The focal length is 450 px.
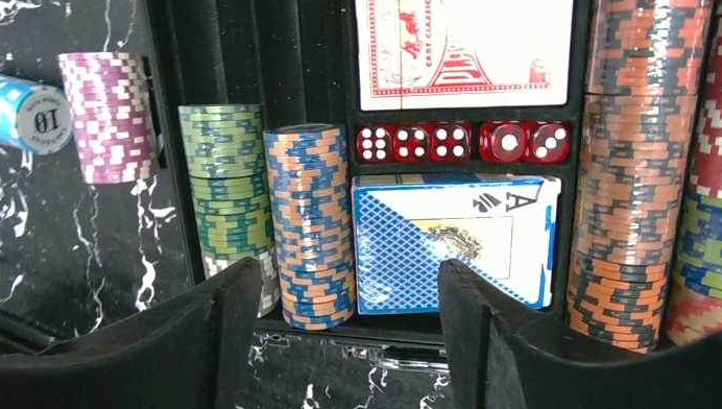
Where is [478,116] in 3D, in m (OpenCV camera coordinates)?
(0.053, -0.040, 0.205)

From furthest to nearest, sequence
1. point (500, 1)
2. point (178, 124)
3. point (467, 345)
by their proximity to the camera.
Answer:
point (178, 124)
point (500, 1)
point (467, 345)

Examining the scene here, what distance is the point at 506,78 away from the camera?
19.4cm

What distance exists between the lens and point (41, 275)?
33.1cm

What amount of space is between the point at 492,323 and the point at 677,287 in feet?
0.50

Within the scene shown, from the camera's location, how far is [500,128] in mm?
198

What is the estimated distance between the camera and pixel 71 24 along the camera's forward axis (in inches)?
10.54

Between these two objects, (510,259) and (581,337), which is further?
(510,259)

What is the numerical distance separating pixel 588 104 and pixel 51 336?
395 millimetres

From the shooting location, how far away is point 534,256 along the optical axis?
0.682ft

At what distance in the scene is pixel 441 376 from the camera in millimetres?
271

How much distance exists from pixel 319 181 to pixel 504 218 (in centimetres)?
8.7

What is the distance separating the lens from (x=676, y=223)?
18.3cm

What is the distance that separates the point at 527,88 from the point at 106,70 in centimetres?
20.5

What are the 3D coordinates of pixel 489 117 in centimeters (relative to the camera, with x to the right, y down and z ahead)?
(5.8, -3.9, 20.4)

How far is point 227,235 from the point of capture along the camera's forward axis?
0.738 feet

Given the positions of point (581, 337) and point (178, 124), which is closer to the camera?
point (581, 337)

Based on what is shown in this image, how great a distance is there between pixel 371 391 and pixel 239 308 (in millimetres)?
188

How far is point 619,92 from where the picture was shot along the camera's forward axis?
6.62 inches

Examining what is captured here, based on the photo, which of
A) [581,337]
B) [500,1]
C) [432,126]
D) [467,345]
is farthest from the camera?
[432,126]

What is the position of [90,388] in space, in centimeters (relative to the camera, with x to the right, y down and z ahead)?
(-3.6, 2.4, 5.9)

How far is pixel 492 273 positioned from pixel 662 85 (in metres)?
0.10
